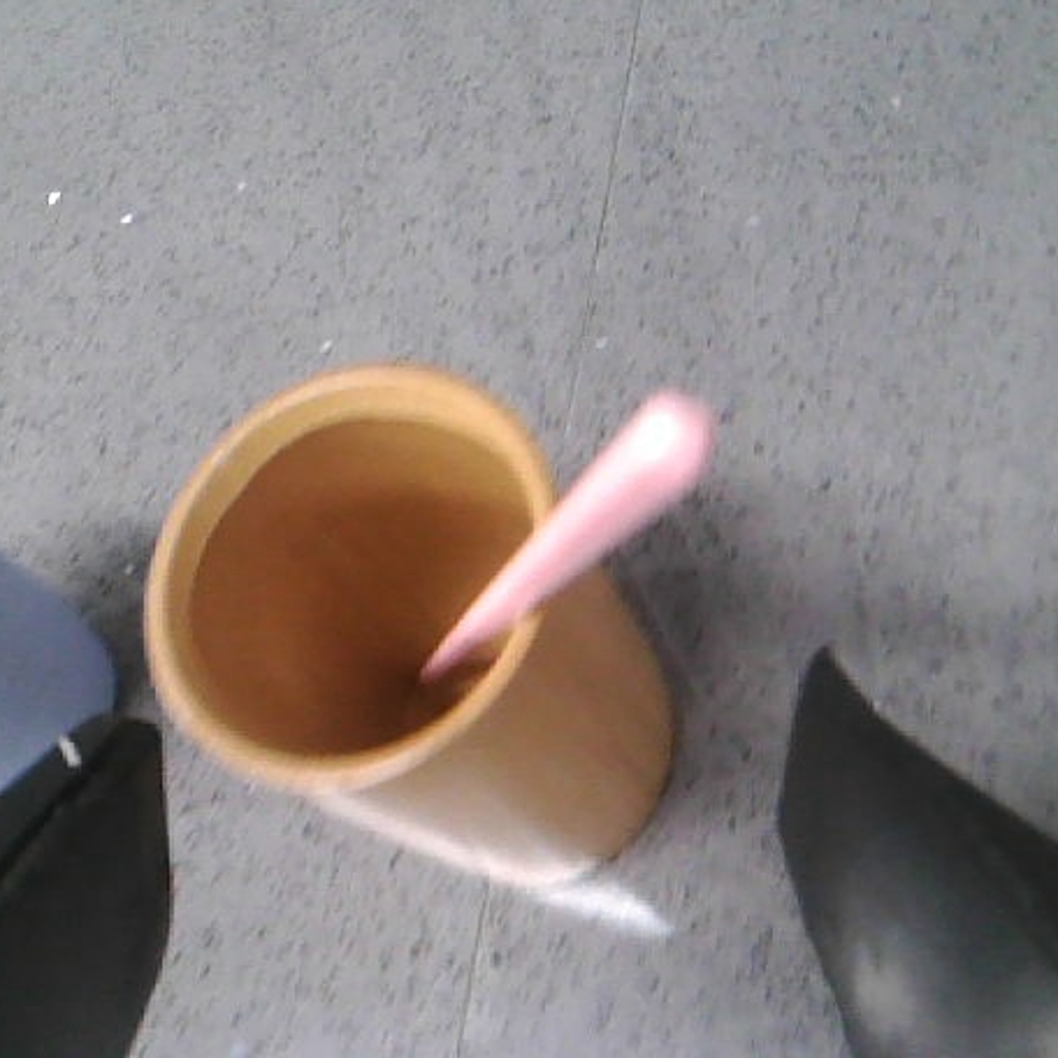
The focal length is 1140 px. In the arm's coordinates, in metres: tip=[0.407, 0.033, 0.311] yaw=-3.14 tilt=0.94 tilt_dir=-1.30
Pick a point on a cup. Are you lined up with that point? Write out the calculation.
Cup: pixel (342, 525)
Where the gripper would land if it went straight down: (758, 994)
Error right in the picture: about -0.067 m
Error up in the picture: about 0.092 m
Picture right, in the arm's axes = (cos(yaw), sin(yaw)) = (cos(-3.14), sin(-3.14)) = (-1.000, -0.002)
Picture up, in the arm's axes = (-sin(yaw), cos(yaw)) = (0.002, -1.000)
Move = error right * picture right + error up * picture up = -0.067 * (-1.000, -0.002) + 0.092 * (0.002, -1.000) = (0.067, -0.092) m
New position = tip + move = (0.407, 0.033) + (0.067, -0.092) = (0.474, -0.059) m
Distance to move = sqrt(0.067^2 + (-0.092)^2) = 0.114 m
Lined up (within 0.02 m)? 0.114 >= 0.02, so no
